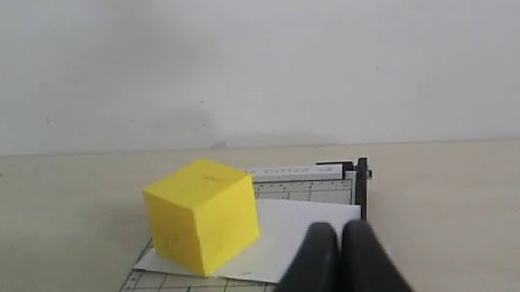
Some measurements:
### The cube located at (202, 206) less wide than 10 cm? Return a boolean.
true

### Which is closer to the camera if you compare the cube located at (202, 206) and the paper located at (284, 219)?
the cube

